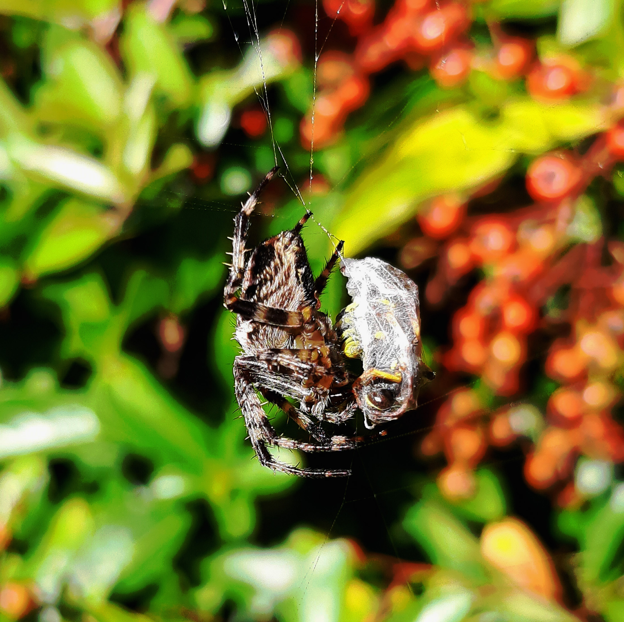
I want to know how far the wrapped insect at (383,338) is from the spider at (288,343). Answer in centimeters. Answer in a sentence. Between the wrapped insect at (383,338) and the spider at (288,343), the distance is 1.0 centimeters.
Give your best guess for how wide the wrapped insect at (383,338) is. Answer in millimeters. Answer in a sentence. Measured across, the wrapped insect at (383,338) comes to 6 millimeters.
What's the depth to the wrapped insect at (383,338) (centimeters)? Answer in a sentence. Measured from the camera, the wrapped insect at (383,338) is 7.0 centimeters away.
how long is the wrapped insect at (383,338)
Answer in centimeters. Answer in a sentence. The estimate for the length of the wrapped insect at (383,338) is 1.3 centimeters.
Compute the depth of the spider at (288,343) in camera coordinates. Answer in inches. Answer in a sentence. In camera coordinates, the spider at (288,343) has a depth of 3.0 inches.
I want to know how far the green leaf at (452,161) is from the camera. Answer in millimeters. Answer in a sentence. Along the camera's viewing axis, the green leaf at (452,161) is 78 millimeters out.
